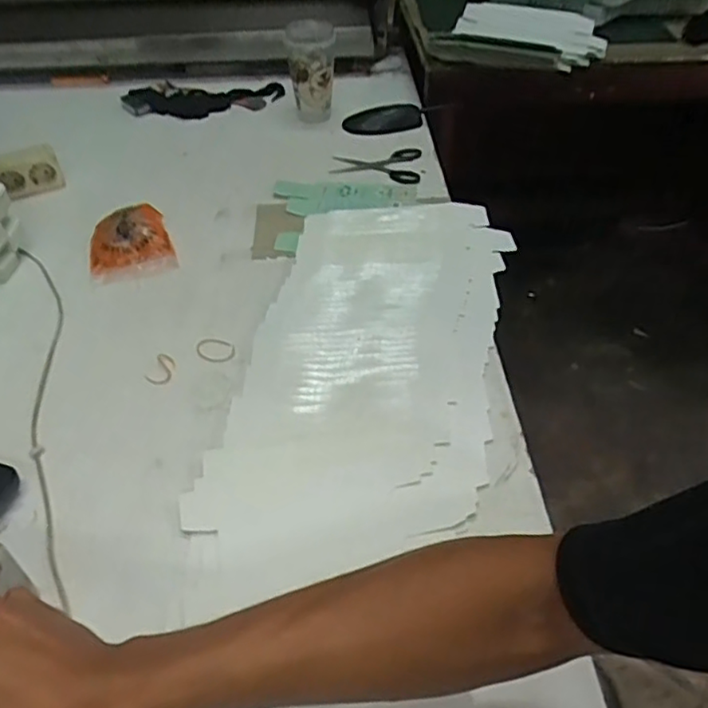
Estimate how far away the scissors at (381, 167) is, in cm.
99.0
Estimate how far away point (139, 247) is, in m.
0.828
